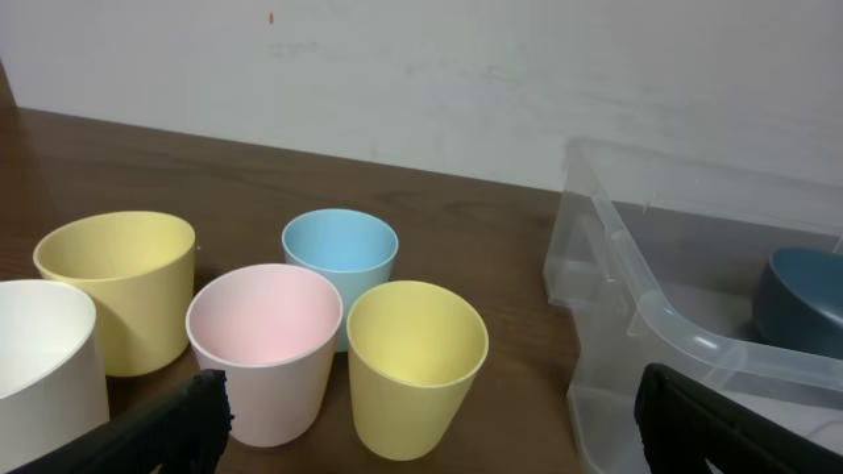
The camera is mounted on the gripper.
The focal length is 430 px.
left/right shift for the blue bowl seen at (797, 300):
Right: 11.5 inches.
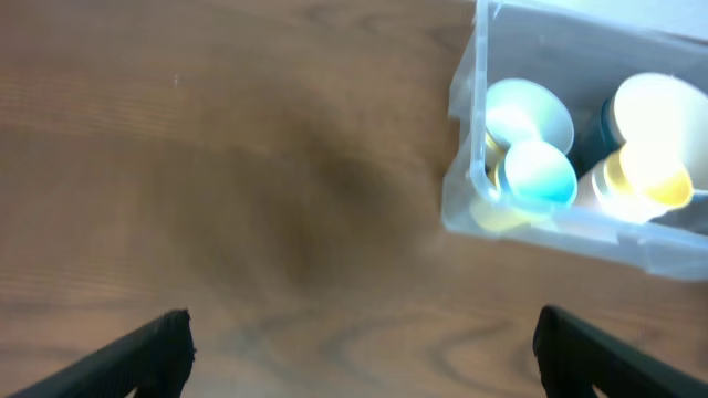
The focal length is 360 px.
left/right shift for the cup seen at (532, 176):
Right: 7.0 inches.
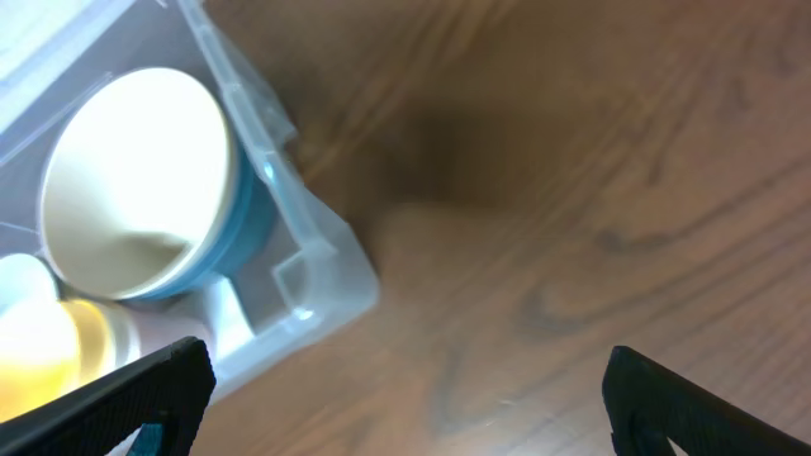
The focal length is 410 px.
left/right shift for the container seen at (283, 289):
Left: 3.8 inches.
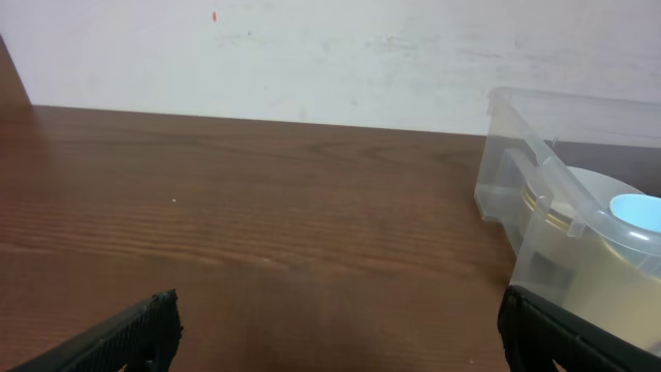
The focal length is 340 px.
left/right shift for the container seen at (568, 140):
Right: 11.5 inches.
